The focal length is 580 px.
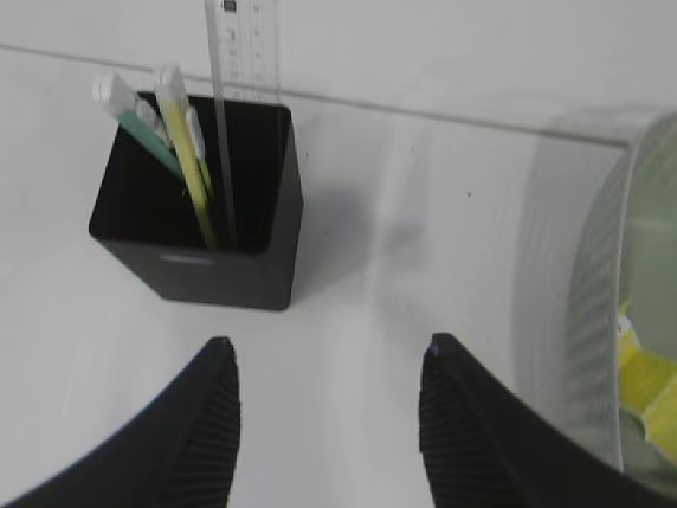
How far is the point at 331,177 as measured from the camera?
350 millimetres

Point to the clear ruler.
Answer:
(244, 65)

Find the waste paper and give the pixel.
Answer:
(662, 388)

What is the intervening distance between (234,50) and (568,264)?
21.5 centimetres

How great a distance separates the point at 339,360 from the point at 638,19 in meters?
0.297

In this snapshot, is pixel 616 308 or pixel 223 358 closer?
pixel 223 358

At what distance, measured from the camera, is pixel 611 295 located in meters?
0.235

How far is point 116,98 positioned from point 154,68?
16.4cm

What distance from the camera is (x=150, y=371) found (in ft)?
1.027

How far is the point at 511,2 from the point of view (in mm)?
391

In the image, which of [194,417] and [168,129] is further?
[168,129]

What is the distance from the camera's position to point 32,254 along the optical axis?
1.101ft

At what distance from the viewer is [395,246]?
334 mm

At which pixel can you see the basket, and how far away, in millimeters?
(597, 313), 251 millimeters

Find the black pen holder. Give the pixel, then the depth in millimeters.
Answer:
(226, 277), 259 millimeters

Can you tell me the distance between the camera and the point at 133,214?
0.852 ft

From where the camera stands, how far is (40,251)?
0.336 metres

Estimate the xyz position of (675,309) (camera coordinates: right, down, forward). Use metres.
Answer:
(0.182, 0.030, 0.320)

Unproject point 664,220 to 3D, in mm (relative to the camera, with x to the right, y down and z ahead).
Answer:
(184, -19, 332)

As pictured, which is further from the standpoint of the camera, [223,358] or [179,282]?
[179,282]

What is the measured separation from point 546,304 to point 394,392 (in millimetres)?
96
